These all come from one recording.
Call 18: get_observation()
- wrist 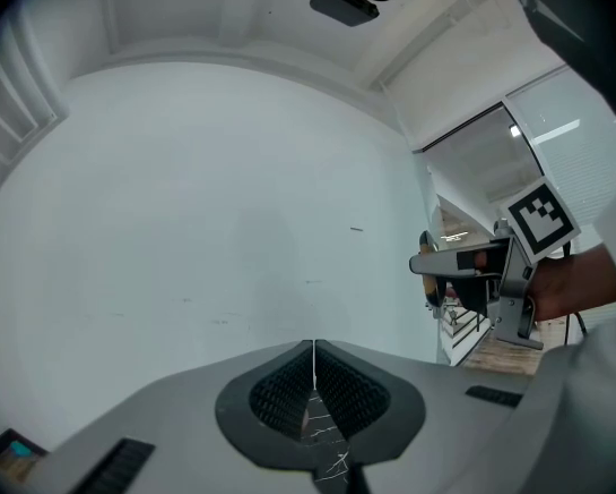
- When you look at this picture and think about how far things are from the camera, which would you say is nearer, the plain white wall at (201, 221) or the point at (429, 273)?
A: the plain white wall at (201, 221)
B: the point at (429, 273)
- B
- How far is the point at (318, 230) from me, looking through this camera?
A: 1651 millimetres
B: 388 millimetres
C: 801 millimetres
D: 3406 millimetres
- C
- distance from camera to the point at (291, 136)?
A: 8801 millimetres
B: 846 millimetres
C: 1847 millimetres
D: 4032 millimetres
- B
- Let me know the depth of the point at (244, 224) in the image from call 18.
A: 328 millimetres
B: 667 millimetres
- B
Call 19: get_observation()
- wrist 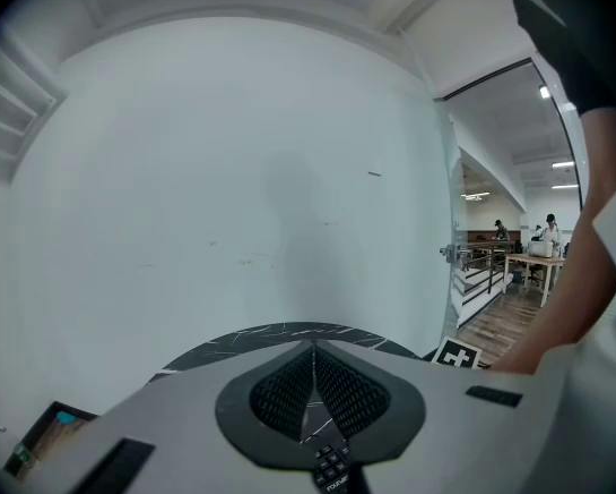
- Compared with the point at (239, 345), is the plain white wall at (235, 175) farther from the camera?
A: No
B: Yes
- B
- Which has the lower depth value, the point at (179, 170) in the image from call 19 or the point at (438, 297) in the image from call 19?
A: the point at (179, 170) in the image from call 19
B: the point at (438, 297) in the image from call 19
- A
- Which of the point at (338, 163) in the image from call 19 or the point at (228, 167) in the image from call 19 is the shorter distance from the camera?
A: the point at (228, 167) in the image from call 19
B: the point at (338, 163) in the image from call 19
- A
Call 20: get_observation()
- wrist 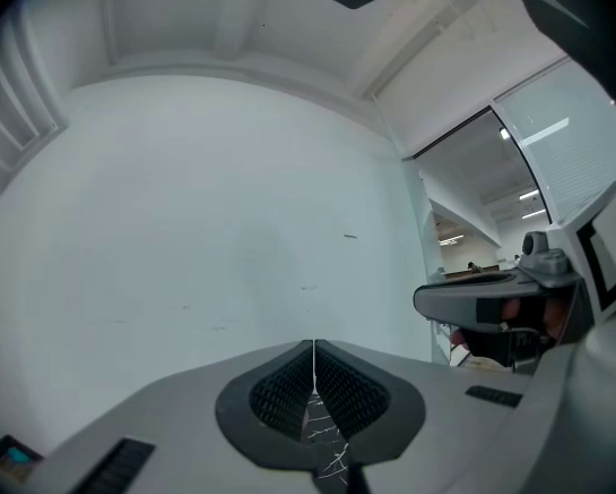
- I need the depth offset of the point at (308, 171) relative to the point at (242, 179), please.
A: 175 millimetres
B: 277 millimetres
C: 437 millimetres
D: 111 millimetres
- A
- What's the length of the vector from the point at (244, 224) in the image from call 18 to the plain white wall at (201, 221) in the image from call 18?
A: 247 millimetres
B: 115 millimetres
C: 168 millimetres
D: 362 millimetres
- C
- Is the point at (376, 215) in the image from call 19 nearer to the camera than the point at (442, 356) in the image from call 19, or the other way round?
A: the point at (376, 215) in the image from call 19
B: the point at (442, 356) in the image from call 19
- B
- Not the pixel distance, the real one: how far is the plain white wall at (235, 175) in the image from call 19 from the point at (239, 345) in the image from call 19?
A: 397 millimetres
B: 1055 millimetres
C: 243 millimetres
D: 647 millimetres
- D
